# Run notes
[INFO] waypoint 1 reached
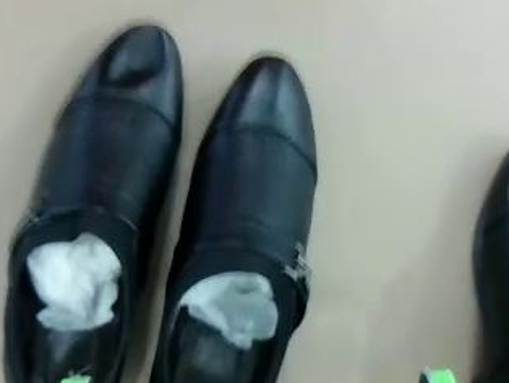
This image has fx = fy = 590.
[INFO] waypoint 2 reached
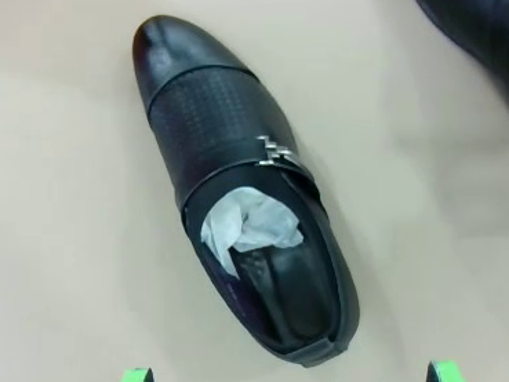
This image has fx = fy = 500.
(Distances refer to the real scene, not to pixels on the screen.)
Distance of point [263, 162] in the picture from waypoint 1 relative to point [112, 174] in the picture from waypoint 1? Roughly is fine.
They're about 9 cm apart.
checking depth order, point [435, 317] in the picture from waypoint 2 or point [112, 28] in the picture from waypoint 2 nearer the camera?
Should be point [435, 317] in the picture from waypoint 2.
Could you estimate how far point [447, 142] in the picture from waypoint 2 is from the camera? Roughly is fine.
Roughly 35 cm from the viewpoint.
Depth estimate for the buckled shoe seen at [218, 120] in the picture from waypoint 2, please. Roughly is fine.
The buckled shoe seen at [218, 120] in the picture from waypoint 2 sits about 31 cm away.
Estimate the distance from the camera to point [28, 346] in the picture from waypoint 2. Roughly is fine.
Its depth is about 40 cm.
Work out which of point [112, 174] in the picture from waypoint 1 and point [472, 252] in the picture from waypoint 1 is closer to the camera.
Pretty sure it's point [112, 174] in the picture from waypoint 1.
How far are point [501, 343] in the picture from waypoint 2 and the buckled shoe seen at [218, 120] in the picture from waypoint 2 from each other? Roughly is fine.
Approximately 26 cm.
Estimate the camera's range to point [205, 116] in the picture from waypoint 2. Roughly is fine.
Point [205, 116] in the picture from waypoint 2 sits about 31 cm away.
